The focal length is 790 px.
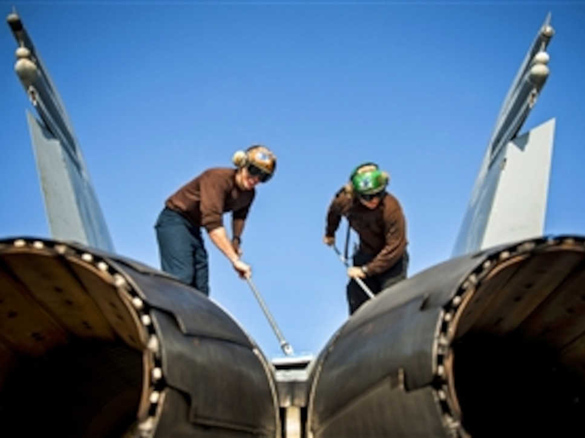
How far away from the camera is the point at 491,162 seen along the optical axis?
6121 millimetres

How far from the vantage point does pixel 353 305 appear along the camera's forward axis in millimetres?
7255

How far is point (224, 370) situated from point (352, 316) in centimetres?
76

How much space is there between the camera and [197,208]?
6.16 metres

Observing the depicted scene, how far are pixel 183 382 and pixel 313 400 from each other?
0.80 m

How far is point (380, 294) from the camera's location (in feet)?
10.5

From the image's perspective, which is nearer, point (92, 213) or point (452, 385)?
point (452, 385)

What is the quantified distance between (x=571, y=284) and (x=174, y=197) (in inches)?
156

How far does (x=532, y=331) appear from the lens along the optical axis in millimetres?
3285

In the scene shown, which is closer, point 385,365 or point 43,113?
point 385,365

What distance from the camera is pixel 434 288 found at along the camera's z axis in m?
2.58

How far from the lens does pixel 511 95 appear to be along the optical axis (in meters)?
6.11

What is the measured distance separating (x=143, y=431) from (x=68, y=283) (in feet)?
2.14

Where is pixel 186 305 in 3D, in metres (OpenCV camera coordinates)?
(-0.36, 0.30, 2.69)

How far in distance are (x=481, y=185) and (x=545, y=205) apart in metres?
1.56

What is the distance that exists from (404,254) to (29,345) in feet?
15.0

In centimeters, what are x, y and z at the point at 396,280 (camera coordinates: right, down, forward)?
(92, 54, 698)

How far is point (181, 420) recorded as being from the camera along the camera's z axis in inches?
95.3

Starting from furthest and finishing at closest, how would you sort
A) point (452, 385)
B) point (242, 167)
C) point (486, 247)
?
point (242, 167) > point (486, 247) > point (452, 385)

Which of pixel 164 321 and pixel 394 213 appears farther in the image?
pixel 394 213

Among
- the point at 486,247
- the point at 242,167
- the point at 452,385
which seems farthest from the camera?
the point at 242,167

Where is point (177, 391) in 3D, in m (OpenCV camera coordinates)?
(-0.35, 0.53, 2.40)

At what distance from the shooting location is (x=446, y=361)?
7.67ft
